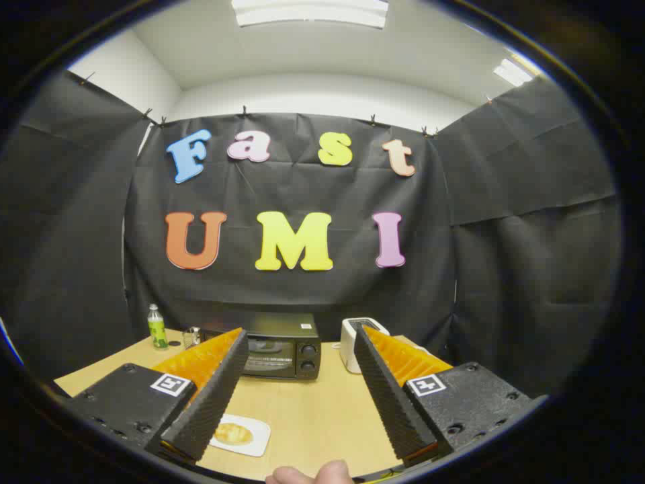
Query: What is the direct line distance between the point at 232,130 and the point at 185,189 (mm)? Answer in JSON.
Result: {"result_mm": 498}
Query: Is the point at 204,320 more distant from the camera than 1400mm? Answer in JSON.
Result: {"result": false}
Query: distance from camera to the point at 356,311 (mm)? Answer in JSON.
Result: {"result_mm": 961}
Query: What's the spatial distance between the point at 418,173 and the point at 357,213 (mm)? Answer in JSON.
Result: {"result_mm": 507}
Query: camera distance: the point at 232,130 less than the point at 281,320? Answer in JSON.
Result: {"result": false}
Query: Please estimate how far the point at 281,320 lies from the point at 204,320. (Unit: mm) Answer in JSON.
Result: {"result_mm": 459}
